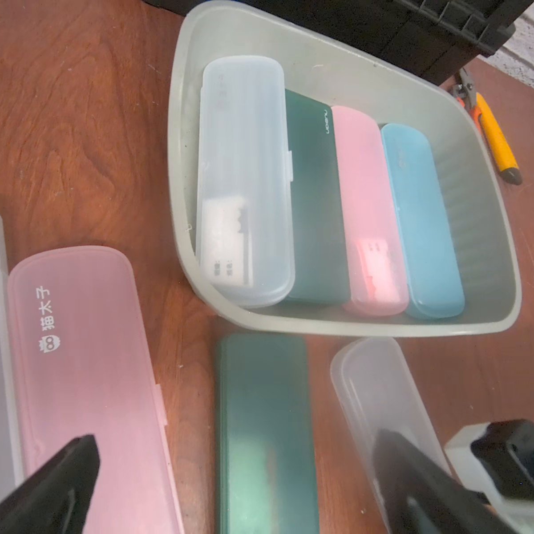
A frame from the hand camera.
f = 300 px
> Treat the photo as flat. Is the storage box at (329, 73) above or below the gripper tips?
above
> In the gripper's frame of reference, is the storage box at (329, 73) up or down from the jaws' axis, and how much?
12.3 centimeters up
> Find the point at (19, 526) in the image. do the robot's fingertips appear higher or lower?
higher
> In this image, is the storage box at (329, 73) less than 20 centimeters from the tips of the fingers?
nope
